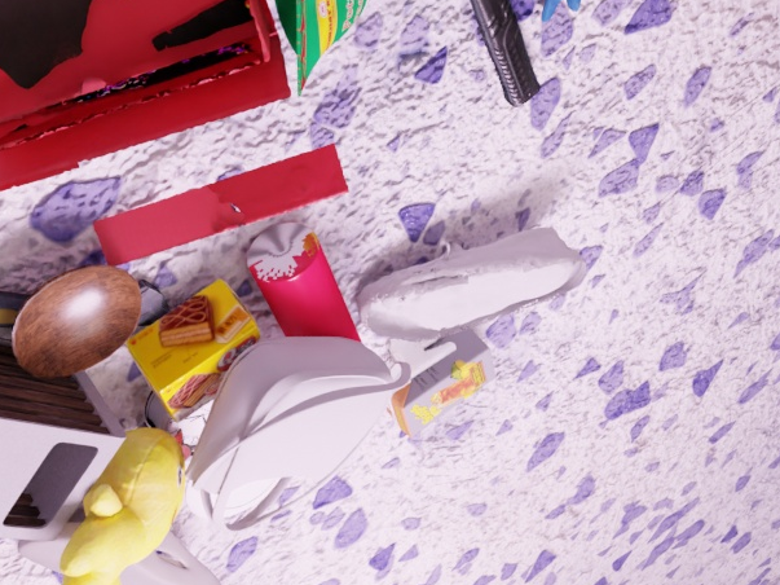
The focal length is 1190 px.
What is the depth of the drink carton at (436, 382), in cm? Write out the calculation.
Edges: (485, 342), (400, 428)
True span across the view ≈ 13.6 cm
Span in the image = √((485 − 400)² + (428 − 342)²) = 121 px
Depth = focal length × true span / span in the image = 1190 × 13.6 / 121 = 133.8 cm
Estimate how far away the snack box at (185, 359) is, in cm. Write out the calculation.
Edges: (150, 399), (256, 323)
True span across the view ≈ 11.7 cm
Span in the image = √((256 − 150)² + (399 − 323)²) = 130 px
Depth = focal length × true span / span in the image = 1190 × 11.7 / 130 = 107.1 cm
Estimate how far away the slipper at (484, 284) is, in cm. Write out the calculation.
Edges: (365, 325), (575, 249)
True span across the view ≈ 23.0 cm
Span in the image = √((575 − 365)² + (325 − 249)²) = 223 px
Depth = focal length × true span / span in the image = 1190 × 23.0 / 223 = 122.7 cm
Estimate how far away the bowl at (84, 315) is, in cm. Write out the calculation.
Edges: (13, 354), (139, 284)
True span across the view ≈ 11.6 cm
Span in the image = √((139 − 13)² + (354 − 284)²) = 144 px
Depth = focal length × true span / span in the image = 1190 × 11.6 / 144 = 95.9 cm
